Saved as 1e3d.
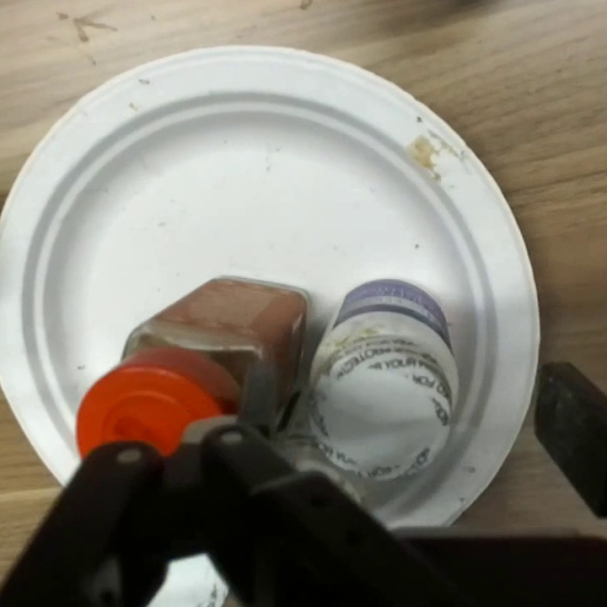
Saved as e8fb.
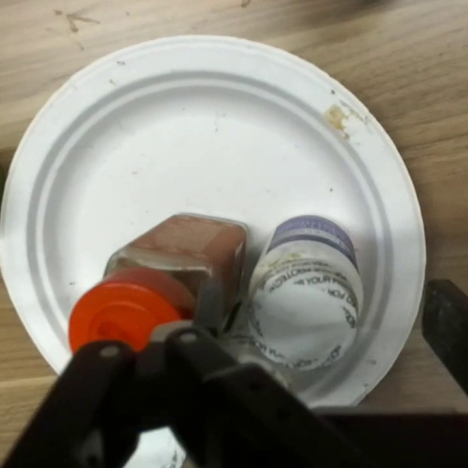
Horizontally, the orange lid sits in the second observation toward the left.
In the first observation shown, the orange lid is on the left.
